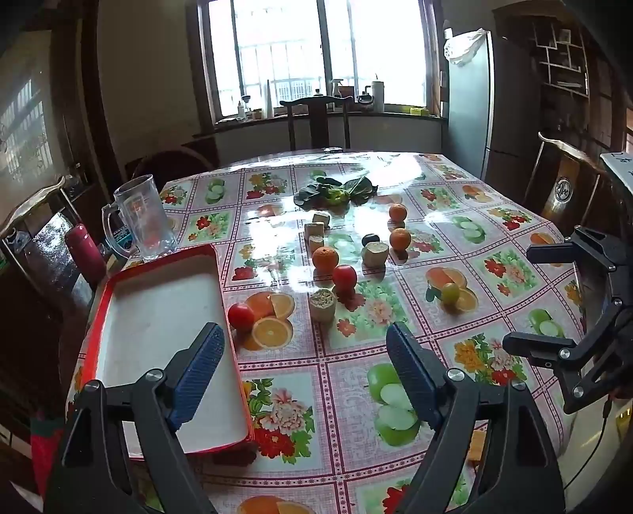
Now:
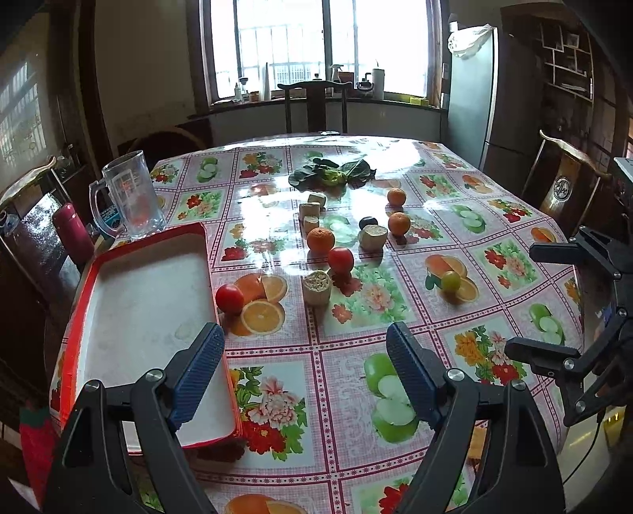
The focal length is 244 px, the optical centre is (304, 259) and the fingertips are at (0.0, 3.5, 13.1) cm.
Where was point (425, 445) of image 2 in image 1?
[425, 448]
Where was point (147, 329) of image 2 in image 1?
[162, 346]
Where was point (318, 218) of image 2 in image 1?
[323, 237]
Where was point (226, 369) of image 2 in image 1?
[239, 381]
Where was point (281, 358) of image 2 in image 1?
[289, 370]
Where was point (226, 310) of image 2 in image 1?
[238, 328]
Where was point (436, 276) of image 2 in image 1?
[437, 288]
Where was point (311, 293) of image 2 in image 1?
[317, 310]
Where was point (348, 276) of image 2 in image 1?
[352, 292]
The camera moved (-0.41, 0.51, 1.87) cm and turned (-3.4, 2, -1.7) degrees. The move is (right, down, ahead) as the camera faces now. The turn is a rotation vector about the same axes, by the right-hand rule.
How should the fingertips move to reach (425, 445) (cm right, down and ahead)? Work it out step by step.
In image 1: (425, 448)
Lens distortion: too large to triangulate
Estimated depth ~ 13.8 cm
Right of the camera ~ 9.9 cm
Down from the camera ~ 15.4 cm
From the fingertips = (right, down, depth) - fingertips = (9.9, 15.4, 13.8) - (0.0, 3.5, 13.1) = (9.9, 11.9, 0.7) cm
Between the fingers? no
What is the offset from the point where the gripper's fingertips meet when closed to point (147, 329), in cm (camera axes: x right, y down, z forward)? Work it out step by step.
In image 1: (162, 346)
Lens distortion: too large to triangulate
Estimated depth ~ 23.3 cm
Right of the camera ~ -18.3 cm
Down from the camera ~ 8.1 cm
From the fingertips = (right, down, depth) - fingertips = (-18.3, 8.1, 23.3) - (0.0, 3.5, 13.1) = (-18.3, 4.6, 10.2) cm
Between the fingers? no
